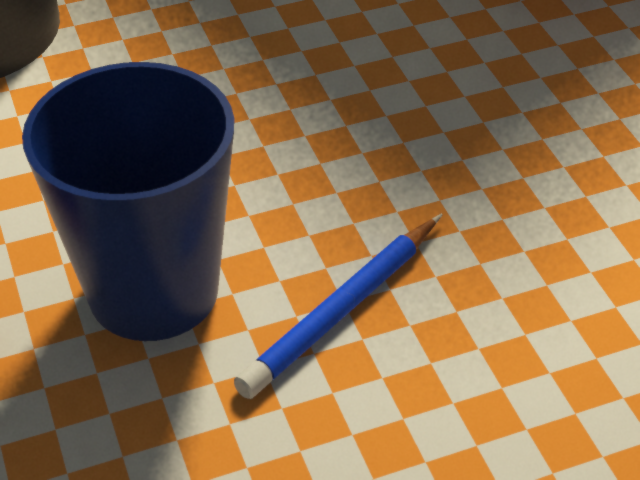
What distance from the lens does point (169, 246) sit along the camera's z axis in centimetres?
44.1

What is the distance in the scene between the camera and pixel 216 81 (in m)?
0.601

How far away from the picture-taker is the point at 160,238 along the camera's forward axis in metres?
0.435

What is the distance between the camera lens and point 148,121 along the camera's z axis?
480 millimetres

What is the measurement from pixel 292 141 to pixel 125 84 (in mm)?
119

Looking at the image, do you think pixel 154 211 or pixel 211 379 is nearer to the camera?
pixel 154 211

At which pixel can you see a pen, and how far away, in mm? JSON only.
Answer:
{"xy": [330, 311], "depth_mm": 484}

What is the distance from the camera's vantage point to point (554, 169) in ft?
1.824

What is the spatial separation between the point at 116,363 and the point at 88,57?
19.9 centimetres

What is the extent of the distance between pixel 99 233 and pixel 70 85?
6.4cm

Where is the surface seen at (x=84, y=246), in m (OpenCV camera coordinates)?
(-0.086, 0.002, 0.442)

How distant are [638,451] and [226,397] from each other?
0.155m

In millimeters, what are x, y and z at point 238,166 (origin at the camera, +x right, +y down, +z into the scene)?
(-37, -34, 558)

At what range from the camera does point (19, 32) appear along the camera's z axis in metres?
0.596

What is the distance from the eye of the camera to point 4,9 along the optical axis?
581 millimetres

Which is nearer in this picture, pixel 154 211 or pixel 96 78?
pixel 154 211

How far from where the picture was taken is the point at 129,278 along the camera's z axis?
1.480 ft

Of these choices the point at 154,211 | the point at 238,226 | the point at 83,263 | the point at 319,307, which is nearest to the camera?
the point at 154,211
